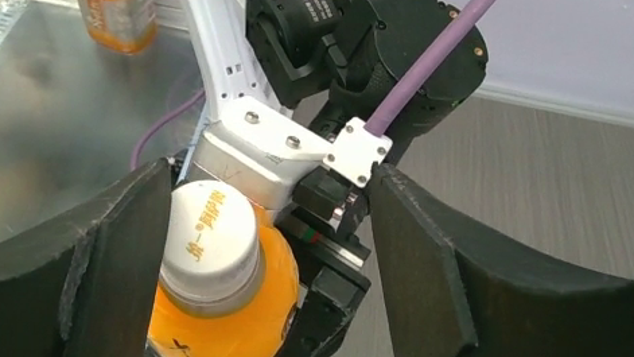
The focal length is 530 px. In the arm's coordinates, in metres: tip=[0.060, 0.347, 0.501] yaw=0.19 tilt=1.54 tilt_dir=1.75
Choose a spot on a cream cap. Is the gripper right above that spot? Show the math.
Cream cap: pixel (212, 241)
Where the gripper would land: (257, 234)
Error right in the picture ≈ -0.014 m
Error up in the picture ≈ -0.019 m
Picture right, in the arm's axes = (cos(yaw), sin(yaw)) = (cos(0.19), sin(0.19)) = (0.982, 0.189)
Picture up, in the arm's axes = (-sin(yaw), cos(yaw)) = (-0.189, 0.982)
Move = error right * picture right + error up * picture up = -0.014 * (0.982, 0.189) + (-0.019) * (-0.189, 0.982) = (-0.010, -0.021) m
New position = tip + move = (0.060, 0.347) + (-0.010, -0.021) = (0.050, 0.326) m
Distance to move = sqrt((-0.010)^2 + (-0.021)^2) = 0.023 m
Lined up (within 0.02 m)? 0.023 >= 0.02, so no
